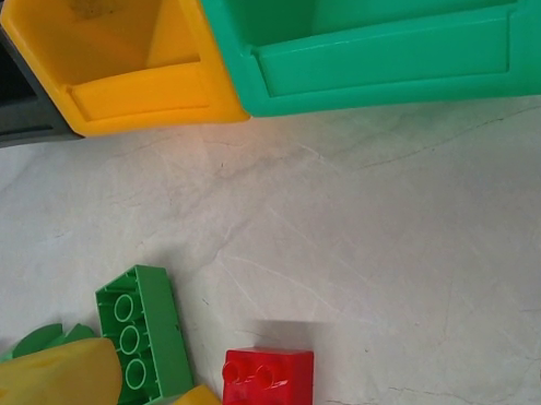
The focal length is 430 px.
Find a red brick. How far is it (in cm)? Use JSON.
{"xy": [265, 400], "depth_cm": 16.3}
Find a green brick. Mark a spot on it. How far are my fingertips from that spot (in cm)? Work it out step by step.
Where the fingertips would meet: at (329, 360), depth ~ 9.3 cm
Green brick: at (142, 340), depth ~ 19.9 cm
Forward = object depth - fingertip depth = 19.9 - 9.3 = 10.6 cm
Right of the fingertips ~ -8.6 cm
Down from the fingertips ~ 3.1 cm
Total distance = sqrt(forward**2 + right**2 + down**2) = sqrt(10.6**2 + (-8.6)**2 + 3.1**2) = 14.0 cm
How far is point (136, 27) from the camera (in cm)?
26.4
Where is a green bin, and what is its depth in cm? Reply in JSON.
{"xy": [394, 45], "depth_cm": 14.6}
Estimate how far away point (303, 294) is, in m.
0.188
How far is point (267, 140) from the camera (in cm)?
21.7
